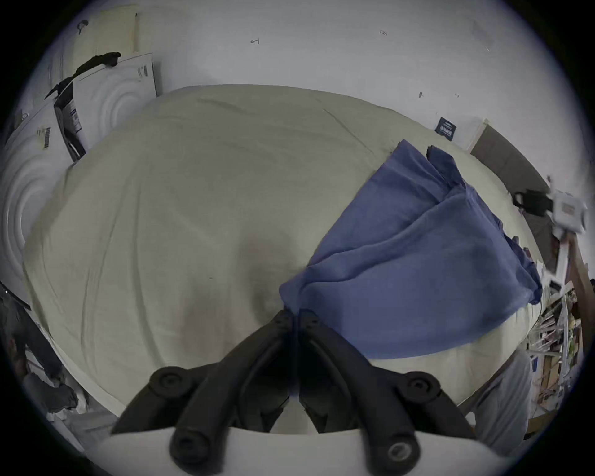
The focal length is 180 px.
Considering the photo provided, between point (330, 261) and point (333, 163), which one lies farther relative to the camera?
point (333, 163)

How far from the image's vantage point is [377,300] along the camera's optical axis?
13.1cm

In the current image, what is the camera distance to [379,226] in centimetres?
17.5

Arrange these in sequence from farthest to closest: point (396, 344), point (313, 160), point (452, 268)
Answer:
point (313, 160) > point (452, 268) > point (396, 344)

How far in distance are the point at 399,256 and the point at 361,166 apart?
0.156 meters

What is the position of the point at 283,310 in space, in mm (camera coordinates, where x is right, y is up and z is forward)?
(-10, -49, 112)

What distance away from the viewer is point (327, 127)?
31.6 centimetres

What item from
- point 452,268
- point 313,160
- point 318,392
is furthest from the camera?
point 313,160

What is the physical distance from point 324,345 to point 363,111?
69.0cm

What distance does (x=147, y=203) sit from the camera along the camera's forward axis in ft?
0.520

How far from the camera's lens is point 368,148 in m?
0.292

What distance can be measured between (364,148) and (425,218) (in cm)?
18.1

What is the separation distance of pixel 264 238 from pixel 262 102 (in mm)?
446

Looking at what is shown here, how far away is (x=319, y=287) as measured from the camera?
129 millimetres

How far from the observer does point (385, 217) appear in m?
0.184

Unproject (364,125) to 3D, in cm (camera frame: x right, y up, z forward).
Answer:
(17.6, 30.0, 38.1)

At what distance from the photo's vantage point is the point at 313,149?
252 mm

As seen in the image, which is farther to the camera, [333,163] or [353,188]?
[333,163]

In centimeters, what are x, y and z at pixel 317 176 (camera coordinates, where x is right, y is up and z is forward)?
(2.5, 7.9, 21.3)

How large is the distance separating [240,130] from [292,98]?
335 mm

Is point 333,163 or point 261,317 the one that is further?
point 333,163

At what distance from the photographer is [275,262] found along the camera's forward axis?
0.472ft
